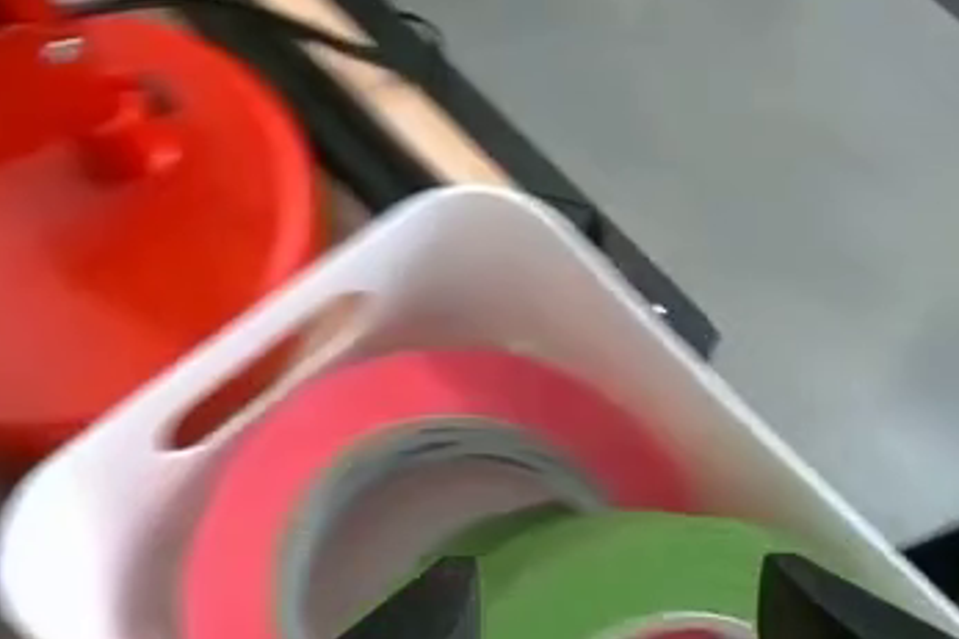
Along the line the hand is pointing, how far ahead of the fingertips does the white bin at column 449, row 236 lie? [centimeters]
12.7 cm
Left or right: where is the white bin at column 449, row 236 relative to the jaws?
Left
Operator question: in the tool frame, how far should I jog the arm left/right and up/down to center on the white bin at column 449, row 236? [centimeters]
Left: 3.5 cm, then up: 2.4 cm
